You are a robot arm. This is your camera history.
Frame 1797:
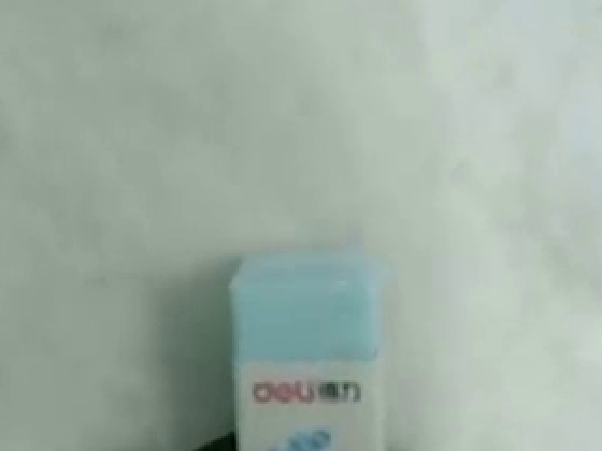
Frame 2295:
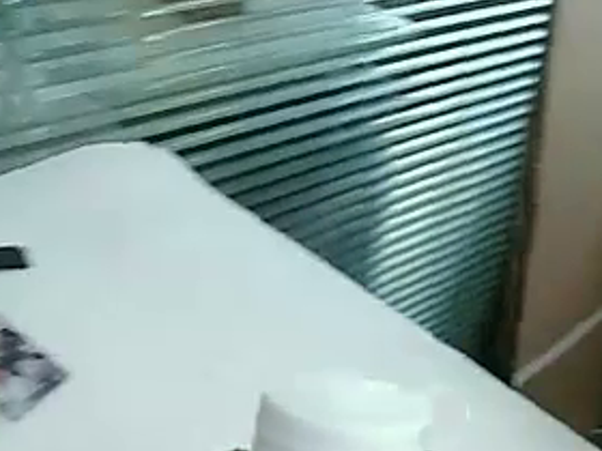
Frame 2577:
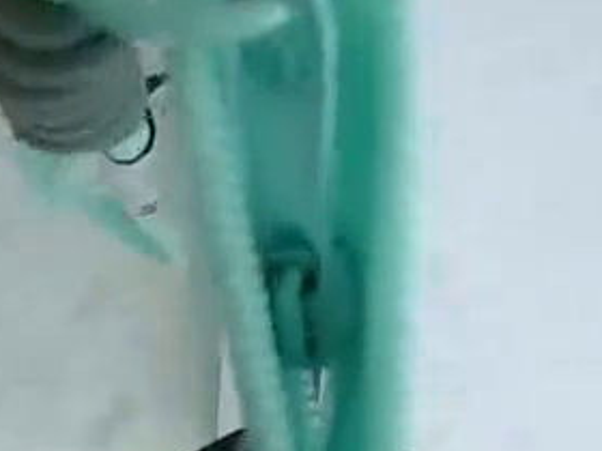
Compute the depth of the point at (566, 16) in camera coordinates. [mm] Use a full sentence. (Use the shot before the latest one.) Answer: The point at (566, 16) has a depth from the camera of 1061 millimetres.
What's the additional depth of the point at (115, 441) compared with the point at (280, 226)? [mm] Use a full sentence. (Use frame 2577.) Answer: Seen from the camera, the point at (115, 441) lies further off than the point at (280, 226) by about 154 millimetres.
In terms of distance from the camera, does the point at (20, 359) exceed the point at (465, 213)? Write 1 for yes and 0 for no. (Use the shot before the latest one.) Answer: 0
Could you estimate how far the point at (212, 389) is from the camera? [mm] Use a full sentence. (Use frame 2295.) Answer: The depth of the point at (212, 389) is 593 millimetres.
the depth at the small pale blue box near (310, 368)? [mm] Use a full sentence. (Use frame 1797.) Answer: The photo places the small pale blue box near (310, 368) at a depth of 108 millimetres.
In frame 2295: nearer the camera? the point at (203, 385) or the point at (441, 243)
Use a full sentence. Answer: Between the point at (203, 385) and the point at (441, 243), the one closer to the camera is the point at (203, 385).
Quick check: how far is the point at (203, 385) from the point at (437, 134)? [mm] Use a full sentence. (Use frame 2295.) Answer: A string stretched from the point at (203, 385) to the point at (437, 134) would measure 627 millimetres.
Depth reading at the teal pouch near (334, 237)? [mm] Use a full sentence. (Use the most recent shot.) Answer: Seen from the camera, the teal pouch near (334, 237) lies at a depth of 123 millimetres.
